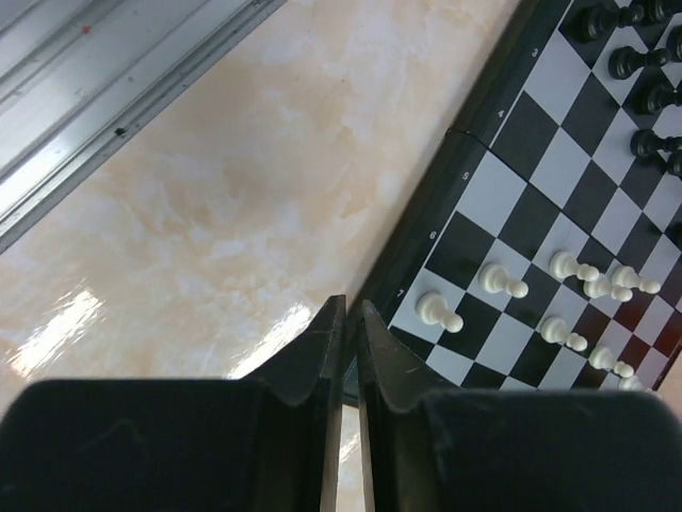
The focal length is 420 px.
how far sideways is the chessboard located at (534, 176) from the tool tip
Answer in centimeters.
Right by 9.4 centimeters.

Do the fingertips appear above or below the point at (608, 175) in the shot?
Below.

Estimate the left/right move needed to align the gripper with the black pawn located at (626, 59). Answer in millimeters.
Right by 138 millimeters.

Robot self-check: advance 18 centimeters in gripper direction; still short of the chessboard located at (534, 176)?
No.

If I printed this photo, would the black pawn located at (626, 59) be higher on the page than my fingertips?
Yes.

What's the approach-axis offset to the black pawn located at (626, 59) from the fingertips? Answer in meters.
0.129 meters.

